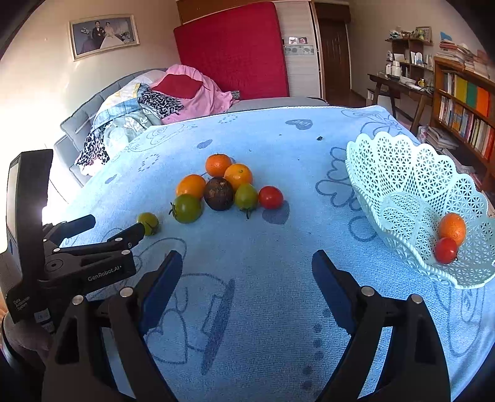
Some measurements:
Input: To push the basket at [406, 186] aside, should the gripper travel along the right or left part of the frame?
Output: Right.
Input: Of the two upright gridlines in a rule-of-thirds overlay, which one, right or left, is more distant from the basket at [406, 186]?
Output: Left.
